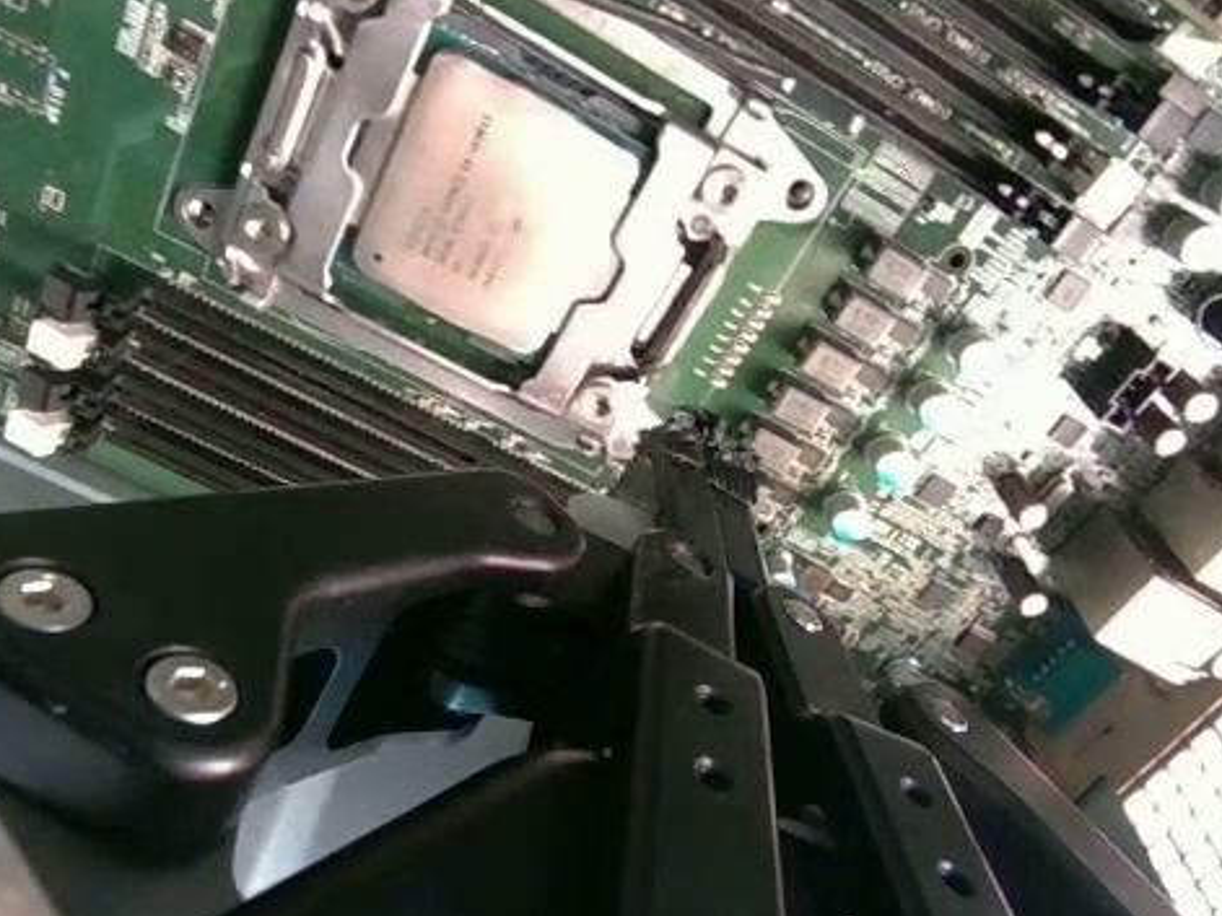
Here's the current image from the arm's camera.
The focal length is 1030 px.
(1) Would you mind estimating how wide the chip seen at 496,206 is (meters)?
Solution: about 0.04 metres
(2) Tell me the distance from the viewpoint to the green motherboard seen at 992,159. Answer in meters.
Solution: about 0.18 metres
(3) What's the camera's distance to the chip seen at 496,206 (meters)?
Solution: about 0.18 metres
